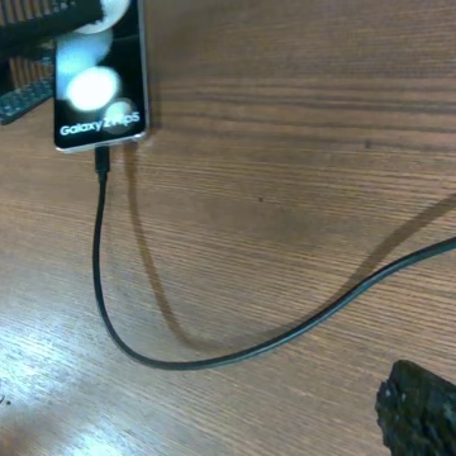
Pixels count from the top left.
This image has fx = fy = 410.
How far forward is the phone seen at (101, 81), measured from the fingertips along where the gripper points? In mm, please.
241
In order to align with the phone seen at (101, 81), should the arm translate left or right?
left
